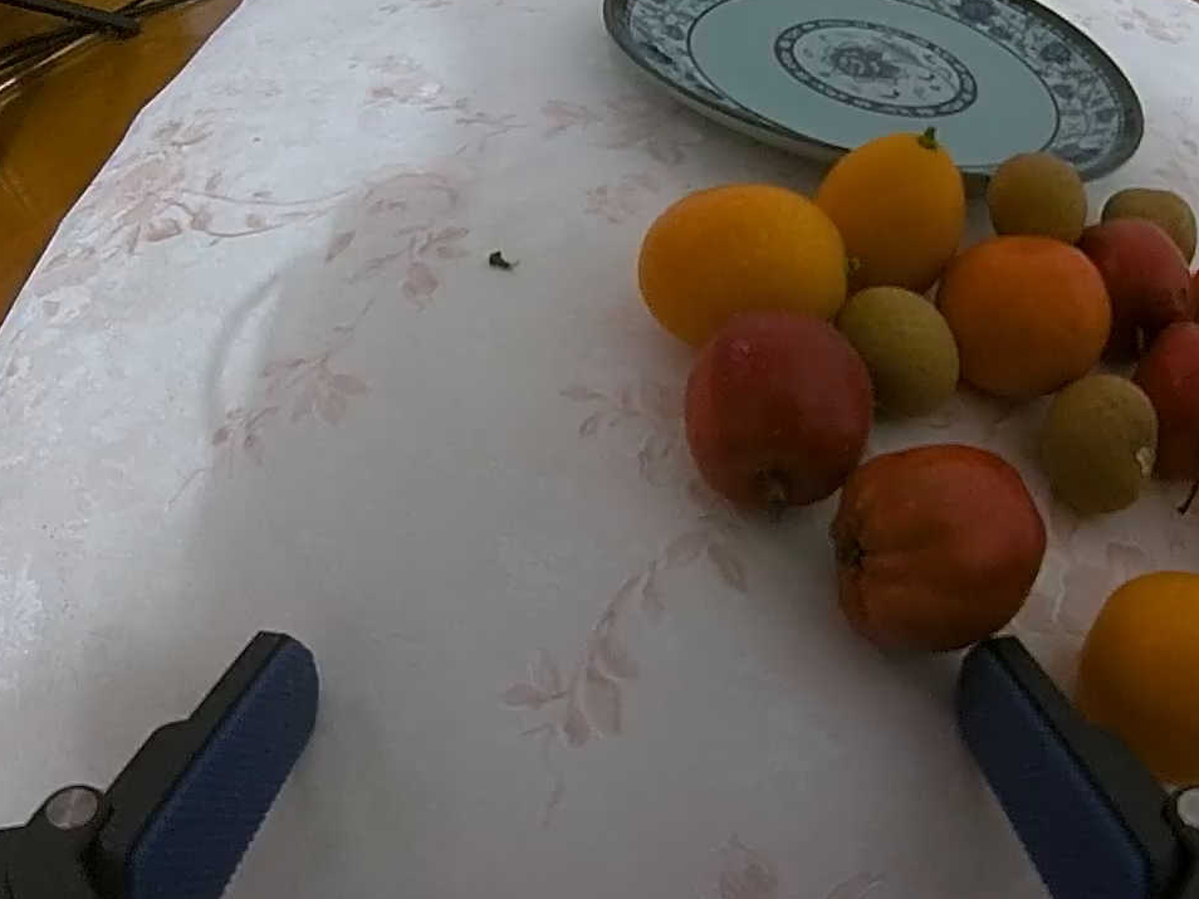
Q1. Is the red apple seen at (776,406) slimmer than 5.4 centimetres?
A1. Yep.

Q2. The red apple stays put; to reach it, must the blue-patterned plate seen at (810,43) move farther from the camera or closer to it?
A2. Closer.

Q3. If the red apple were picked up and set down at the orange seen at (1180,661), which way would it have moved across the image: left or right?
A3. Right.

